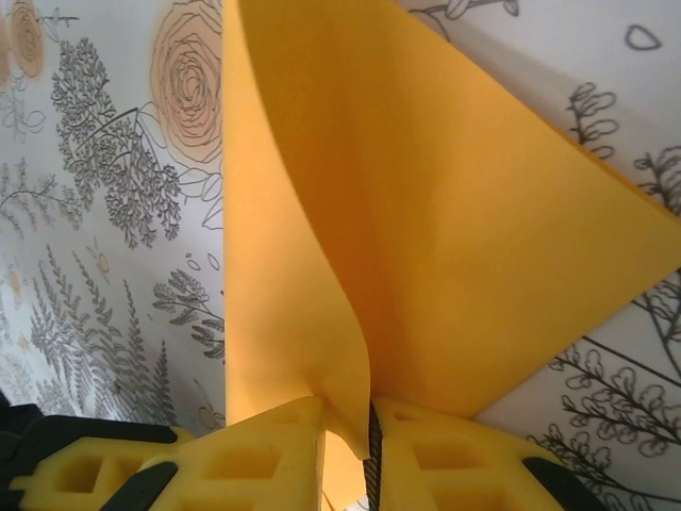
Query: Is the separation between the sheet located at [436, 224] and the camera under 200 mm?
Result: yes
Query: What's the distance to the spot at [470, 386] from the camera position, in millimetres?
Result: Looks like 75 mm.
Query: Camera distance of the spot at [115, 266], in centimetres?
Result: About 15.6 cm from the camera.
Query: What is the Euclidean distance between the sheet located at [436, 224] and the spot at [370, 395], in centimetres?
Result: Around 3.7 cm.
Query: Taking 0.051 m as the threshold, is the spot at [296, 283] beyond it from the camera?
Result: yes
